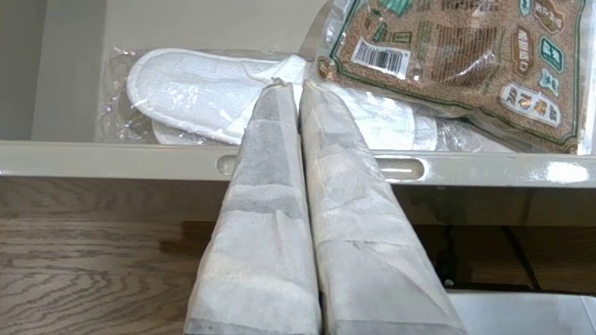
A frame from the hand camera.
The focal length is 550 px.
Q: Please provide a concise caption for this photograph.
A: A gripper with two pale, wrapped fingers reaches over the edge of an open drawer or bin holding packaged items.
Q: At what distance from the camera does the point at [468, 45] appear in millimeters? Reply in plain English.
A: I'd say 538 mm.
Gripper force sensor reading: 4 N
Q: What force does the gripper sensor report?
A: The gripper sensor reports a force of 4 N.
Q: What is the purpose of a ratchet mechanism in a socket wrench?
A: A ratchet mechanism allows the wrench to turn a fastener in one direction while the handle swings back freely, without the socket being removed.
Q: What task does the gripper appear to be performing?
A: The gripper appears to be reaching towards packaged items in an open drawer or bin, although whether it is picking up or putting down an item is not clear.
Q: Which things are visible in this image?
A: The image shows two wrapped gripper fingers, a white slipper-like item in clear plastic, a printed bag of brown granular material, a pale drawer or bin edge, and a wood-grain surface.
